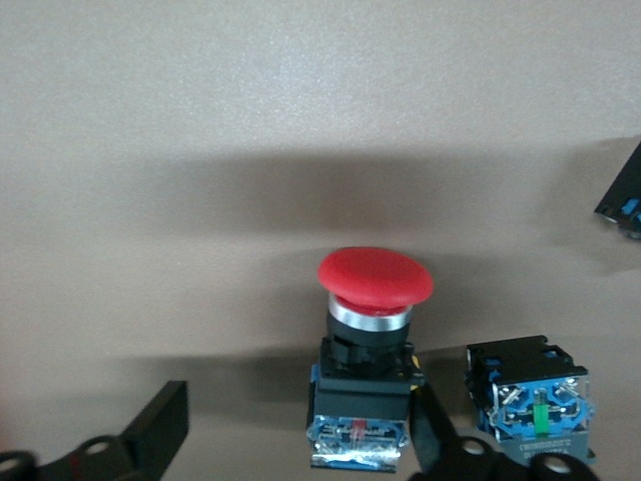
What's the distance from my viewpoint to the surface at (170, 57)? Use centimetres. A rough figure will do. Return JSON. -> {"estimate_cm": 13}
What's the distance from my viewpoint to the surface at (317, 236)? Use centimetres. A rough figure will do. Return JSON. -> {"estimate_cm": 15}
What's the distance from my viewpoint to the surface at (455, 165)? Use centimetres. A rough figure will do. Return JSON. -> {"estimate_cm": 14}
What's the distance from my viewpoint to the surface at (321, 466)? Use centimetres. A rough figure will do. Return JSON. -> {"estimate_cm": 14}
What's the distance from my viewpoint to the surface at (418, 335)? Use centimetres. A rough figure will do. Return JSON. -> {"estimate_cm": 16}
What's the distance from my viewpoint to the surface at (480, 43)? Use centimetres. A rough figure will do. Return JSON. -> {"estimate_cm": 13}
